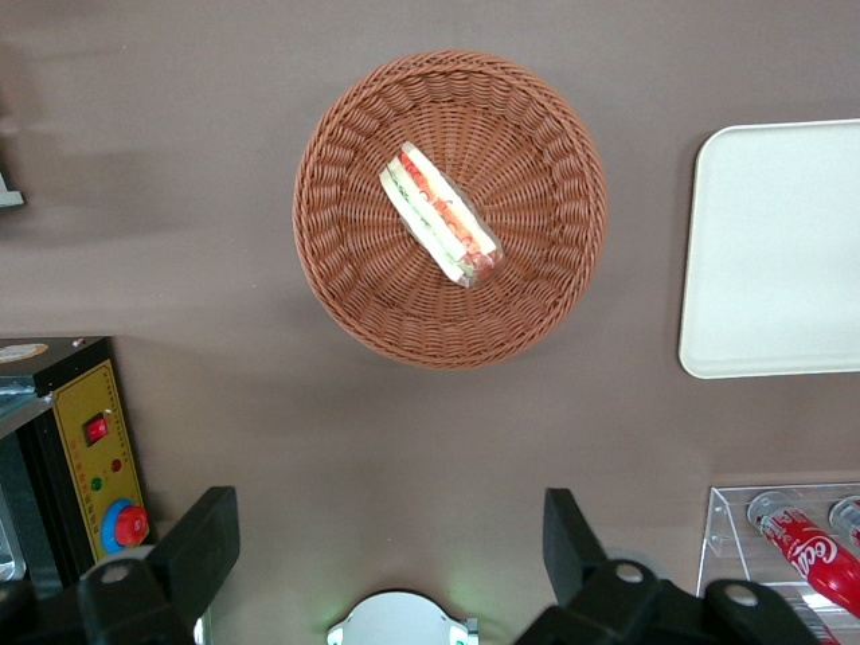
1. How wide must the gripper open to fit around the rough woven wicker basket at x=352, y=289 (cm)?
The rough woven wicker basket at x=352, y=289: about 29.0 centimeters.
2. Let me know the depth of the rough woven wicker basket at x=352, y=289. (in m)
The depth is 0.541 meters.
